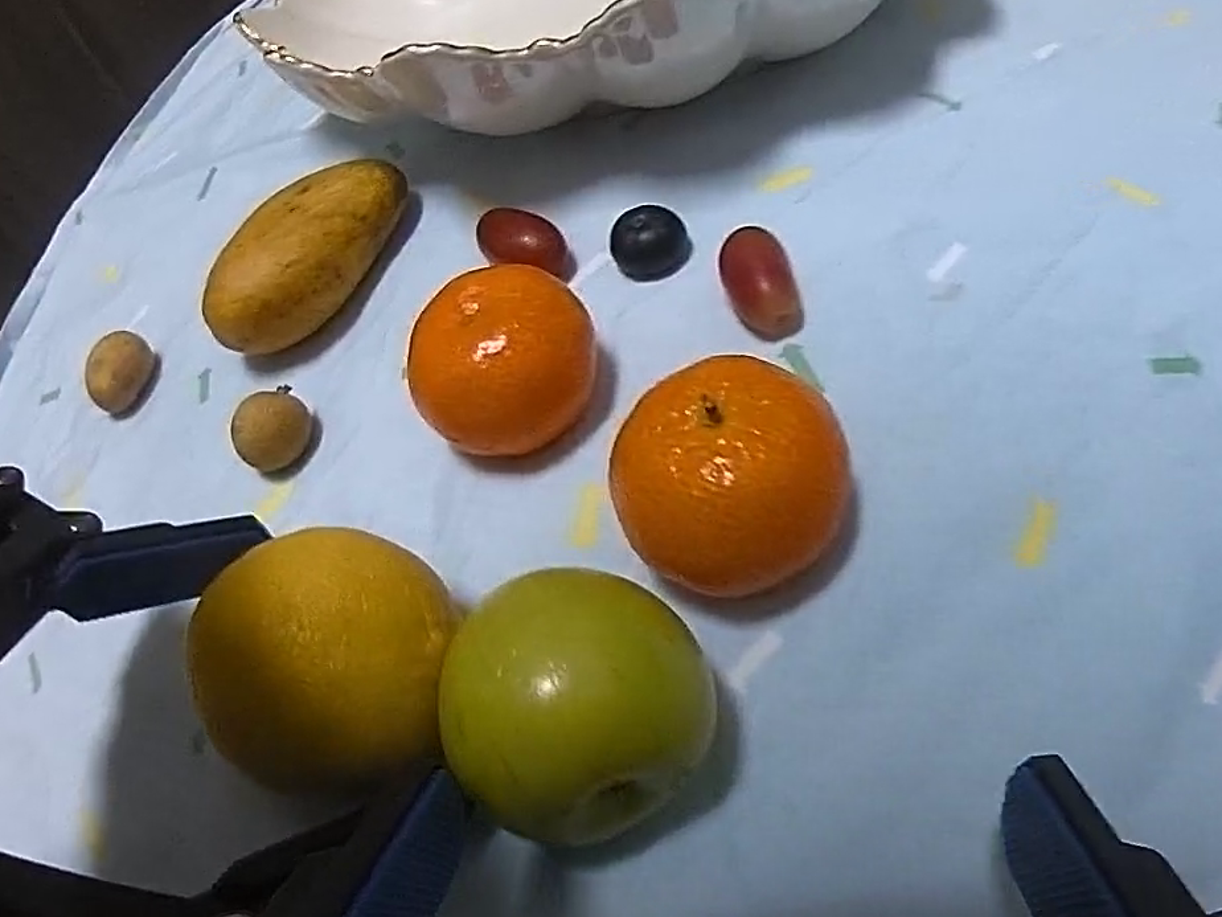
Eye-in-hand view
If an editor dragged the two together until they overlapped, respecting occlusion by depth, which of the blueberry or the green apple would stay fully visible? the green apple
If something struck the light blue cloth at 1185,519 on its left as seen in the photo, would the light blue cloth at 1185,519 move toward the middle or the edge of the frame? the edge
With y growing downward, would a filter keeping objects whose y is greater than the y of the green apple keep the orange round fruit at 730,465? no
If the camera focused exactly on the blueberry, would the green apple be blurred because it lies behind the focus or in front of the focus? in front of the focus
